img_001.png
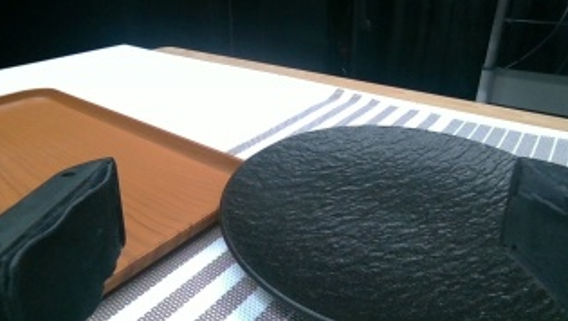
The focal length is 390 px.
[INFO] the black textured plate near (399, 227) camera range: 23.1 cm
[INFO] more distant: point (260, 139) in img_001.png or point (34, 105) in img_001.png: point (34, 105) in img_001.png
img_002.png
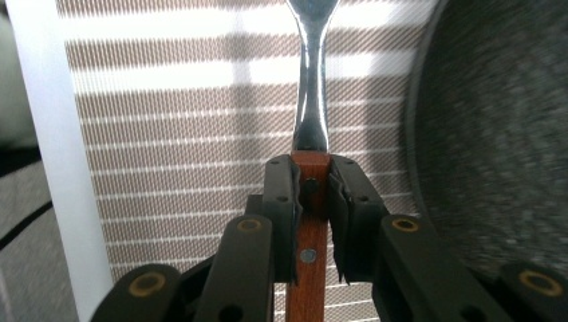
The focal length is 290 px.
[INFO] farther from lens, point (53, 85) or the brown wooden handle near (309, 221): point (53, 85)
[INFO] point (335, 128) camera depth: 15.0 cm
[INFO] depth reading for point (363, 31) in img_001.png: 179.8 cm
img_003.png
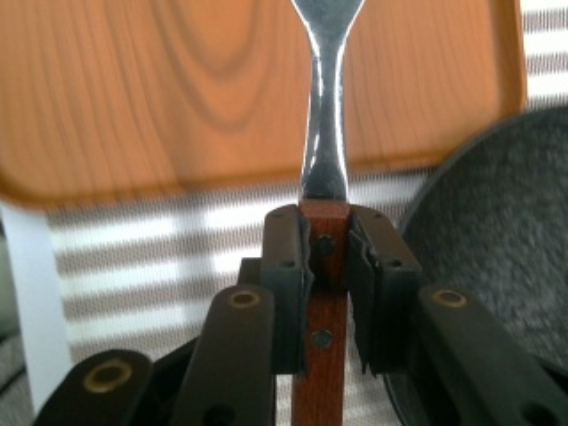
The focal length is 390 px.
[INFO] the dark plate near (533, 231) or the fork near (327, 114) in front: the fork
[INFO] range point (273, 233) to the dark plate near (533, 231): 17.4 cm
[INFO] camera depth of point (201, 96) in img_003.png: 19.1 cm
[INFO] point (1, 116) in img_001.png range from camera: 42.2 cm
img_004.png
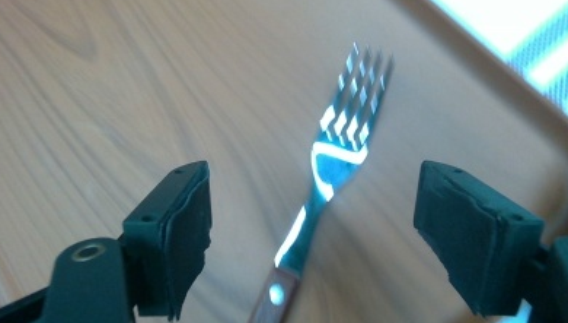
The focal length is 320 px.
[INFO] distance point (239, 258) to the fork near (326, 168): 6.0 cm
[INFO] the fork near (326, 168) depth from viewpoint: 15.6 cm
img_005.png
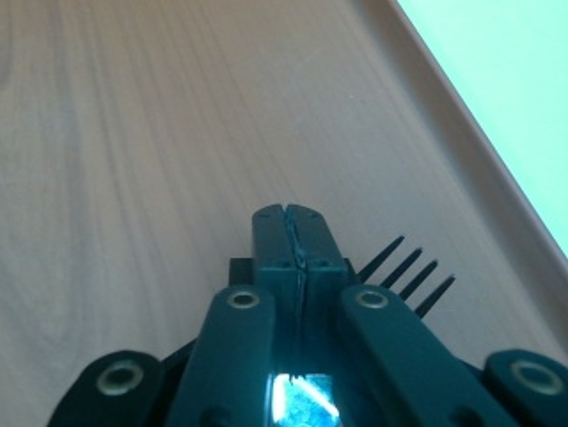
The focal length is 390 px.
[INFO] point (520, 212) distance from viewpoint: 13.2 cm
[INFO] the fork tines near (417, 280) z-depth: 12.9 cm
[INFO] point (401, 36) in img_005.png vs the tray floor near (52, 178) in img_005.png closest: the tray floor near (52, 178) in img_005.png
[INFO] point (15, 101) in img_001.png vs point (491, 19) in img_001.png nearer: point (15, 101) in img_001.png
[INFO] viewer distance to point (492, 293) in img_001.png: 18.3 cm
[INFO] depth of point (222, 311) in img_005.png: 6.6 cm
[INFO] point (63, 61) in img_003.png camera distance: 18.3 cm
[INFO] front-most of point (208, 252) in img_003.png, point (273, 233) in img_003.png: point (273, 233) in img_003.png
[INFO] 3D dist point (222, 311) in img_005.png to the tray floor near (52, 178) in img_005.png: 9.6 cm
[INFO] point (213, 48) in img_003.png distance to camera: 19.0 cm
